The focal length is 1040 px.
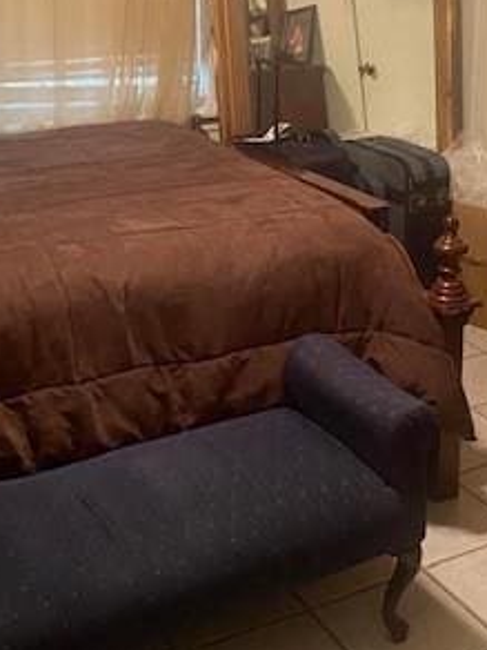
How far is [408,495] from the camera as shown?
7.31ft

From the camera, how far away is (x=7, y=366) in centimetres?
229

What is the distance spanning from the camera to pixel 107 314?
7.84 ft

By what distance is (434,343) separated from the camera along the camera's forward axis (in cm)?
267

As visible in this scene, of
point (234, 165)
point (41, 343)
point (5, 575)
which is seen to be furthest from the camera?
point (234, 165)

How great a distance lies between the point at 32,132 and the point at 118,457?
5.88 ft

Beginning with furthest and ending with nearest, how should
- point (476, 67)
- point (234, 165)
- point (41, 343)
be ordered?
point (476, 67), point (234, 165), point (41, 343)

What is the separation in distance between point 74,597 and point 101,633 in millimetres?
80

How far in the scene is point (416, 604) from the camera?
249cm

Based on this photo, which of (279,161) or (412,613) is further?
(279,161)

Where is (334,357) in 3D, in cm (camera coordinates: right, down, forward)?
(21, 7, 244)

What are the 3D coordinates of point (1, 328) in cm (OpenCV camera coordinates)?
(-51, 0, 228)

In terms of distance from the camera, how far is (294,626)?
2.42 meters

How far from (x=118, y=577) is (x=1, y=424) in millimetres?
500

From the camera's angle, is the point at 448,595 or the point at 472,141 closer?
the point at 448,595

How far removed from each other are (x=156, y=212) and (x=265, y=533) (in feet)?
3.24

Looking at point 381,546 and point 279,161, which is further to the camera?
point 279,161

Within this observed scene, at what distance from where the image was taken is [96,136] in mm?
3601

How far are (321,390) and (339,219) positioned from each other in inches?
21.1

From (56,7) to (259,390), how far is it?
185 centimetres

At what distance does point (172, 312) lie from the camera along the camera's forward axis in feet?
8.06

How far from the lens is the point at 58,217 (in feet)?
8.86

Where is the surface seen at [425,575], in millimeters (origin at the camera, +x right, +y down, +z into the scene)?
(443, 598, 2580)
